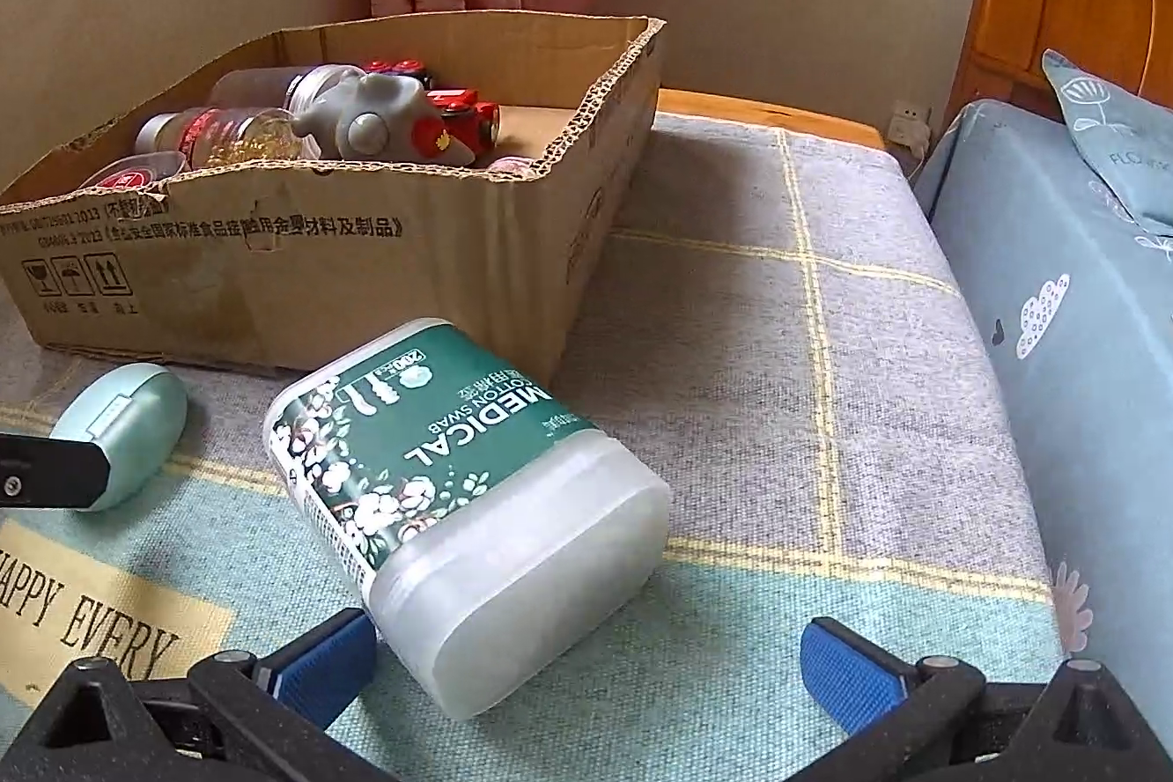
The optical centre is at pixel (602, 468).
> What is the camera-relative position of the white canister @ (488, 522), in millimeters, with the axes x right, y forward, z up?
(-19, 122, -10)
